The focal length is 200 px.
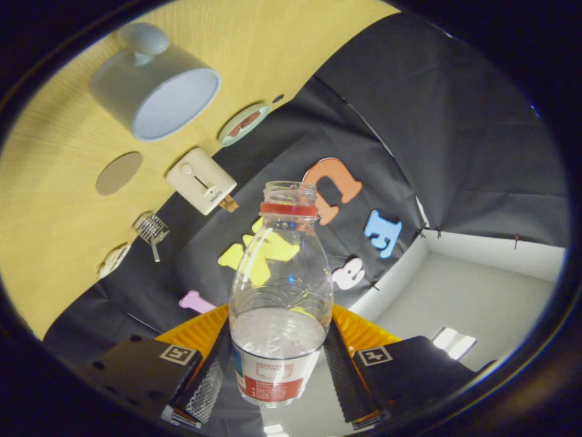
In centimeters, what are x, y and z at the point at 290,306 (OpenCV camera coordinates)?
(0.0, 4.9, 8.8)

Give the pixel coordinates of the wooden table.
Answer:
(55, 243)

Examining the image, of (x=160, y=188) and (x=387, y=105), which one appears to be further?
(x=387, y=105)

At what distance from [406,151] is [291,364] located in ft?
3.602

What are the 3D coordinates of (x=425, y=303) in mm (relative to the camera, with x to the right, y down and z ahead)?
(1258, 869, 1345)

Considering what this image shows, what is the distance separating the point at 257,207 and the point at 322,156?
40.7 centimetres

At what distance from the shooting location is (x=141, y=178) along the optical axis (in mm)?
296

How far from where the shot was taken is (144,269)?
0.692m

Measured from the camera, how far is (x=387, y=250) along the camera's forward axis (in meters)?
1.251

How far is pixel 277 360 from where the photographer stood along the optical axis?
80 mm

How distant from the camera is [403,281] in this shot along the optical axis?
1.595 m

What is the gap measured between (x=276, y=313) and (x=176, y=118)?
15.1 centimetres

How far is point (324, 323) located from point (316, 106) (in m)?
0.976

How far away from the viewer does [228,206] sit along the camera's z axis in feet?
1.717

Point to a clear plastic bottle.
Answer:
(279, 273)

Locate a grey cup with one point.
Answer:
(158,91)

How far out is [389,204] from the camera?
1.124 meters

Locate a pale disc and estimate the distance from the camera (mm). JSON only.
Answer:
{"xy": [114, 260], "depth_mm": 401}

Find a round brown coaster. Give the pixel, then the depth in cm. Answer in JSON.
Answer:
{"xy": [119, 173], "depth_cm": 20.2}

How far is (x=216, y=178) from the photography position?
0.424 m

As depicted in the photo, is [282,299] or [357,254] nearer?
[282,299]

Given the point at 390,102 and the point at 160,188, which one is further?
the point at 390,102

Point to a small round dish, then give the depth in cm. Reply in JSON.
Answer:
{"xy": [244, 124], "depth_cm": 49.2}
